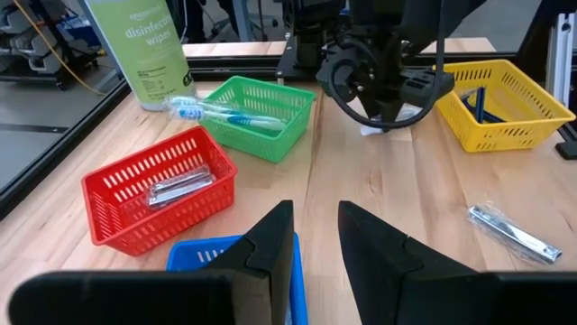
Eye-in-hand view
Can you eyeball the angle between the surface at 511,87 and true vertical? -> 9 degrees
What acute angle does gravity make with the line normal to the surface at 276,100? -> 78 degrees
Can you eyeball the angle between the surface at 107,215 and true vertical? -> 12 degrees
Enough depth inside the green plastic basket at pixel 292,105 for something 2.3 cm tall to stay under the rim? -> Yes
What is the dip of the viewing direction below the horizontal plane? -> 44 degrees
